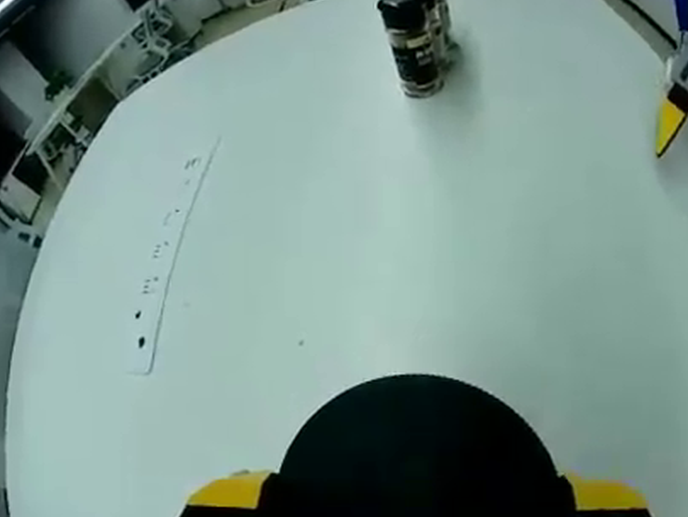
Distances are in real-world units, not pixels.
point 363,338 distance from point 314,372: 1.6 in
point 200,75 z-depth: 23.6 in
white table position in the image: 514,256
